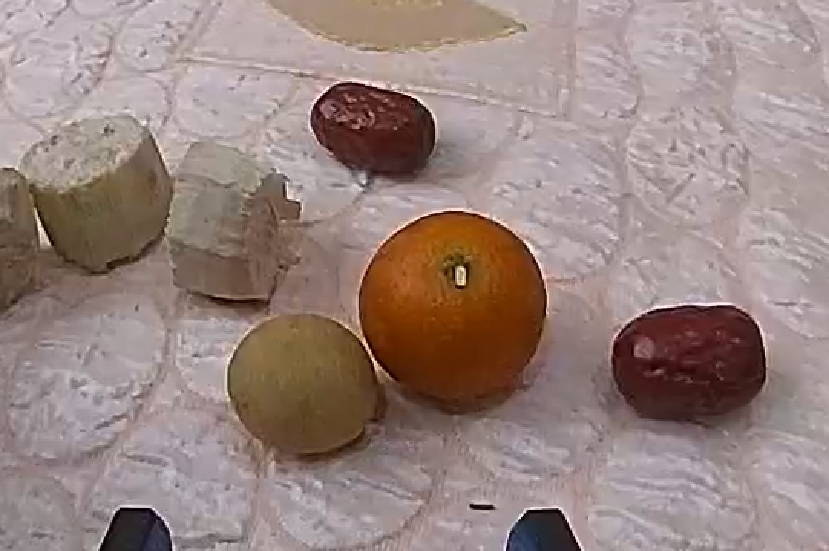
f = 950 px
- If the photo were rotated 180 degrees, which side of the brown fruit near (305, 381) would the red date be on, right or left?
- Left.
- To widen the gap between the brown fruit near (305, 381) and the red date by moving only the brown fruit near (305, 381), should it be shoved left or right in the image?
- Left.
